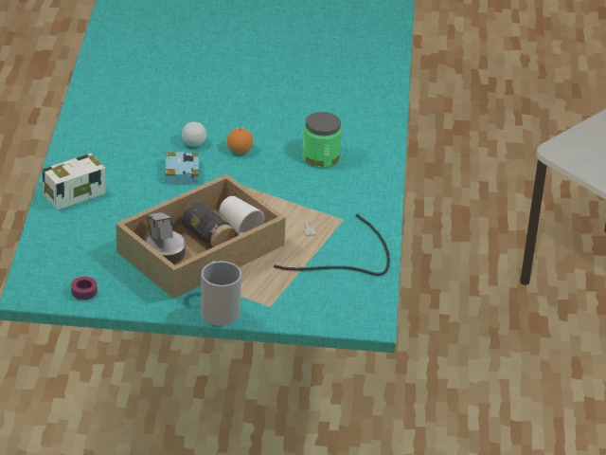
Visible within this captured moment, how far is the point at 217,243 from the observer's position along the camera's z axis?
407.6cm

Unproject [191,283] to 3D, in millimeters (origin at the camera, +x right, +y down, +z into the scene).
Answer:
(-231, 117, 3991)

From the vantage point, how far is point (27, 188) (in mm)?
5779

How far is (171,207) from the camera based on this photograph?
4125 millimetres

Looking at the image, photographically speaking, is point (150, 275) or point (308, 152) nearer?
point (150, 275)

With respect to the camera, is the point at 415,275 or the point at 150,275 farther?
the point at 415,275

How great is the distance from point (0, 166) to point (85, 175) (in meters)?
1.726

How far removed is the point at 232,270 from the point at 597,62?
2.904 meters

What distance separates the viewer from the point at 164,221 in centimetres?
402.3

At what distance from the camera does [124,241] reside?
4.048m

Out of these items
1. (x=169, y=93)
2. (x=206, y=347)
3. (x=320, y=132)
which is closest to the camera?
(x=320, y=132)

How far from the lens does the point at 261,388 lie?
5106 mm

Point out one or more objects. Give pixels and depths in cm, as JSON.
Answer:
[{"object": "cup", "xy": [240, 214], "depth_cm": 407.3}]

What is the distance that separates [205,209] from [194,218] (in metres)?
0.034

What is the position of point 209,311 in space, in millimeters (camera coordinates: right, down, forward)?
(-189, 170, 3898)

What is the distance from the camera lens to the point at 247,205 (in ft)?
13.435

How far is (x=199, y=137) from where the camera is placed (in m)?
4.389

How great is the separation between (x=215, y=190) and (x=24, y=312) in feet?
1.742
